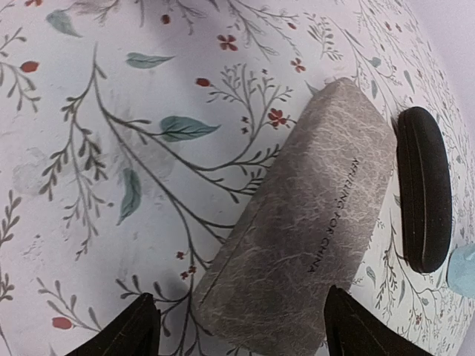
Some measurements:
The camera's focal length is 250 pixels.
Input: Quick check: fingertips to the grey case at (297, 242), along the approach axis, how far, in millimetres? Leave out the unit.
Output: 22
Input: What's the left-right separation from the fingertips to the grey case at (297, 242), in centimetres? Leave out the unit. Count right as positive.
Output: 2.5
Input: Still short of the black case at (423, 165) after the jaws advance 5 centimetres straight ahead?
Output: Yep.
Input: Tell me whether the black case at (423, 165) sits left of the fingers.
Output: Nope.
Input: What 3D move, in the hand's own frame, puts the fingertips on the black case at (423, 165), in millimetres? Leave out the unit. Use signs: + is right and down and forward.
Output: (158, -20, 102)
